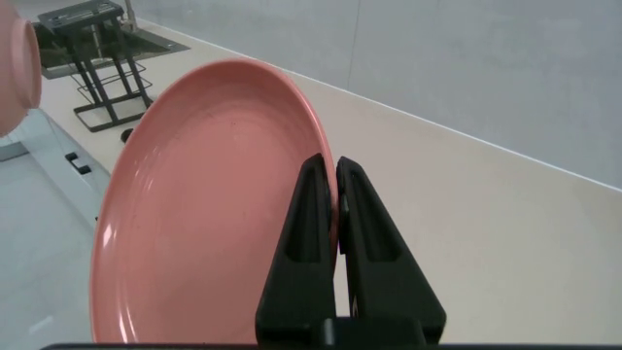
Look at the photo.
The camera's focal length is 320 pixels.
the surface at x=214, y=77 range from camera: 159 mm.
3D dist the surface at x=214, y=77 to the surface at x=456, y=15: 622 mm.
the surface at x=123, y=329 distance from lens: 169 mm.
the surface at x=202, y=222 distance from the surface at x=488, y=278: 373 mm.
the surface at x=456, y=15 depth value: 607 mm.
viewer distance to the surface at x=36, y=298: 1222 mm.
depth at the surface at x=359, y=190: 102 mm.
